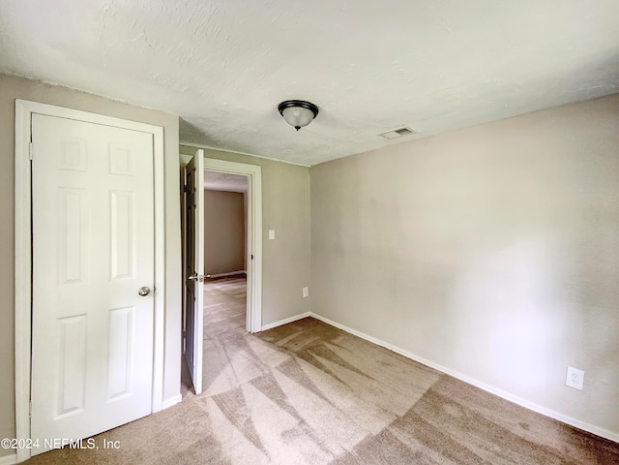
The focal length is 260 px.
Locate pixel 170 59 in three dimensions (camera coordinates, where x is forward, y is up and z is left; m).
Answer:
(1.27, 0.84, 0.67)

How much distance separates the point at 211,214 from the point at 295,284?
386 centimetres

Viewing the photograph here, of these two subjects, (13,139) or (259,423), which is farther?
(259,423)

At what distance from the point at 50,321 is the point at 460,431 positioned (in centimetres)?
261

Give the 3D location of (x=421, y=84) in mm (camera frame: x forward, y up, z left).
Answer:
(1498, 845, -640)

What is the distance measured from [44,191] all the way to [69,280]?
529 mm

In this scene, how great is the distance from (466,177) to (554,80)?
2.78 ft

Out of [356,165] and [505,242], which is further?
[356,165]

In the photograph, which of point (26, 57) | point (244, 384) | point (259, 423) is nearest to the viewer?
point (26, 57)

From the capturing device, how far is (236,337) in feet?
10.0

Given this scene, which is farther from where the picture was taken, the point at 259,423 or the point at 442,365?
the point at 442,365

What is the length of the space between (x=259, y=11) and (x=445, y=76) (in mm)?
1013

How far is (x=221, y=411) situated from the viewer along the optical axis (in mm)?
1871

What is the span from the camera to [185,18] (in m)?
1.01

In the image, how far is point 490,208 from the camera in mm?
2086

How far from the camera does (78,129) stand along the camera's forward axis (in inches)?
61.8

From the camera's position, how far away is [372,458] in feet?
4.92

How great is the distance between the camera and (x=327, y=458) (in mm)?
1491

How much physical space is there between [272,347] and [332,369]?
2.44 ft

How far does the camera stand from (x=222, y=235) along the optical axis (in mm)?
6707

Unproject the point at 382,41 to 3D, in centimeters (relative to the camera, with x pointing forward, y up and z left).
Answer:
(114, 83, -32)

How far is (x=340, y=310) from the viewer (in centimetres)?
333

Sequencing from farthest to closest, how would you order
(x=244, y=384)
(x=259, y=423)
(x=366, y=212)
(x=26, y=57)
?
(x=366, y=212) → (x=244, y=384) → (x=259, y=423) → (x=26, y=57)
